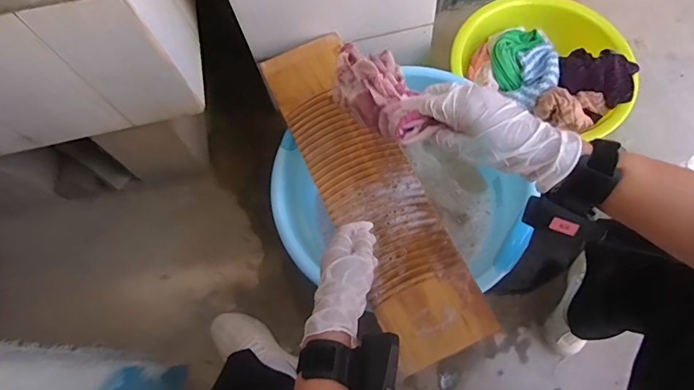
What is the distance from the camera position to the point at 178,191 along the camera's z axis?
2.943ft

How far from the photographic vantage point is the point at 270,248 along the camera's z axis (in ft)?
2.995

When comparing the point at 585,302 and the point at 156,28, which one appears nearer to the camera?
the point at 156,28

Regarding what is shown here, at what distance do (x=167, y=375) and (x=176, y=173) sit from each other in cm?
40.4

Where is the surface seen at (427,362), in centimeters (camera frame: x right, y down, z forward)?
(11.4, 23.4, 60.0)

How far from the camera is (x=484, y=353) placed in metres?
0.780

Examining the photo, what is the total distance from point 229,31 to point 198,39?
155 millimetres

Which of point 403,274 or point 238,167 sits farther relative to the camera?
point 238,167

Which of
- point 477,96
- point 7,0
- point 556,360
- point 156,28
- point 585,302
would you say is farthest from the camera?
point 556,360

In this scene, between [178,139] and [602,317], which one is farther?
[178,139]

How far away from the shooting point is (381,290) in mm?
641

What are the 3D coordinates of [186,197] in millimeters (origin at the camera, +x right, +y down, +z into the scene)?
(-320, 6, 898)

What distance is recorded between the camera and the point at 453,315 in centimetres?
61.5

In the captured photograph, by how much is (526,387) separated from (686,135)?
0.643m

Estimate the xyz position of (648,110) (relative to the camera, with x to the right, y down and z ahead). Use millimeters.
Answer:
(660, -186, 915)

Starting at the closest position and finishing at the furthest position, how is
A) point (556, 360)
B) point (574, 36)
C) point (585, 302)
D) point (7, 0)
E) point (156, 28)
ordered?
point (7, 0) < point (156, 28) < point (585, 302) < point (556, 360) < point (574, 36)

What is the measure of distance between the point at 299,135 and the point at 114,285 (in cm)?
46.6

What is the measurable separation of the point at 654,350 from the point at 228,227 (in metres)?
0.759

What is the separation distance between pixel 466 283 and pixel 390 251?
122mm

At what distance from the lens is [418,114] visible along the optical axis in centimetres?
40.1

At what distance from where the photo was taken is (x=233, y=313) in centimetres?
83.0

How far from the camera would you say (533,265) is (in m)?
0.893

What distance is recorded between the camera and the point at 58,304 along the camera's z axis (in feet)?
2.870
